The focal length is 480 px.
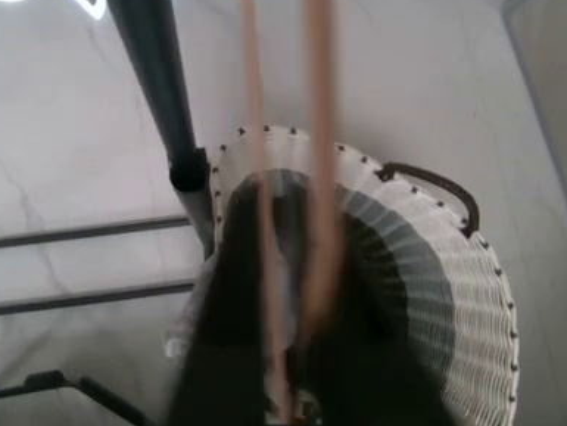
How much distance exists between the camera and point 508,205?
3.734ft

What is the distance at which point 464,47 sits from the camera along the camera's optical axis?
1178mm

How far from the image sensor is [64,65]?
1037 mm

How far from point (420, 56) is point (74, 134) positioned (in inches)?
32.54

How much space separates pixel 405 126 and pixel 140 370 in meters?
0.805

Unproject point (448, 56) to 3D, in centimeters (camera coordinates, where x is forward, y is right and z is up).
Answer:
(116.9, 38.9, 37.3)

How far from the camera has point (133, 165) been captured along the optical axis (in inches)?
40.67

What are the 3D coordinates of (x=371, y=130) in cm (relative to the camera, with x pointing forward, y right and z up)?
(112.0, 19.9, 19.0)

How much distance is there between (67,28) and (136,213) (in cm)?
46.2

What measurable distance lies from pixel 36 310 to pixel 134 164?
377 mm

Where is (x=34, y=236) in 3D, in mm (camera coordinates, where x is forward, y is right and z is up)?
(981, -541, -51)

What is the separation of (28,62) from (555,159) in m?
1.242

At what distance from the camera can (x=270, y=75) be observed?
1104mm

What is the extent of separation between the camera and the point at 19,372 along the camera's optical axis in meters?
0.943

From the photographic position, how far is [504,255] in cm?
112.2

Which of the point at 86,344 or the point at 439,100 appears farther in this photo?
the point at 439,100

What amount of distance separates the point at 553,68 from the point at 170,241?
94.8 centimetres

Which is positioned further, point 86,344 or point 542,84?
point 542,84

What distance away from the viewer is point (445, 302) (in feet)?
2.573

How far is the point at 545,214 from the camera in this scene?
114.6 centimetres

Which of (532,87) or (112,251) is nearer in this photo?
(112,251)
